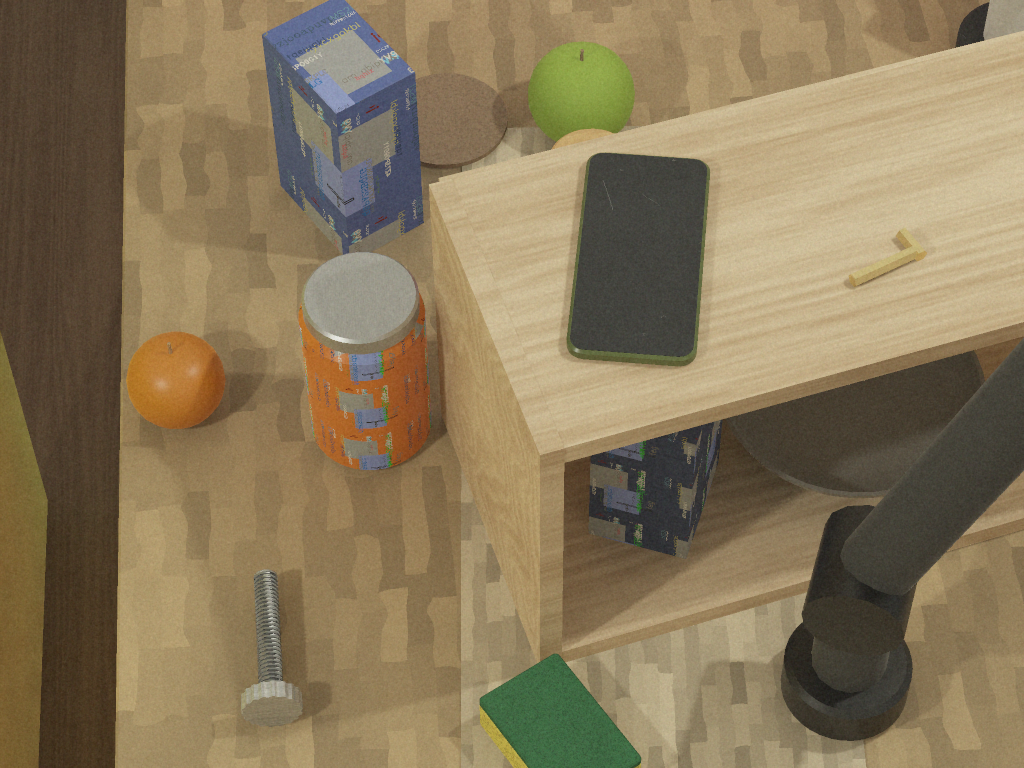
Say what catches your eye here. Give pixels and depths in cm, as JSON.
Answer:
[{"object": "box", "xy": [345, 126], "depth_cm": 170.2}, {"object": "phone", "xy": [639, 260], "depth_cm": 149.1}]

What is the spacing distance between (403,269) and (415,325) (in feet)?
0.124

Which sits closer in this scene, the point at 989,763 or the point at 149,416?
the point at 989,763

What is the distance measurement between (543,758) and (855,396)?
35.4 centimetres

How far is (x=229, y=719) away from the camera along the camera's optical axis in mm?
1591

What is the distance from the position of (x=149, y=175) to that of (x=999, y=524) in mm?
671

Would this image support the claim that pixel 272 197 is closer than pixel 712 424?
No

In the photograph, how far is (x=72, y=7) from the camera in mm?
3259

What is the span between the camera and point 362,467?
1695mm

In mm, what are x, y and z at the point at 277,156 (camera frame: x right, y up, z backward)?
(-170, 165, -1830)

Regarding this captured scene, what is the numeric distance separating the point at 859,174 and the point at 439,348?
12.04 inches

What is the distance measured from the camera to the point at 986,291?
1.485m

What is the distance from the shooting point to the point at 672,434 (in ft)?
5.064

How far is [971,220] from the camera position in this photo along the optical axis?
59.76 inches

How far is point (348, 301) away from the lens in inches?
63.36

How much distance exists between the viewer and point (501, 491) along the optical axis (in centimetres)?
157.3

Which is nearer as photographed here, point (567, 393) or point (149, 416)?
point (567, 393)

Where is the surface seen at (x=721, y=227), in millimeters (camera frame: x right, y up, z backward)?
(126, 94, -1517)
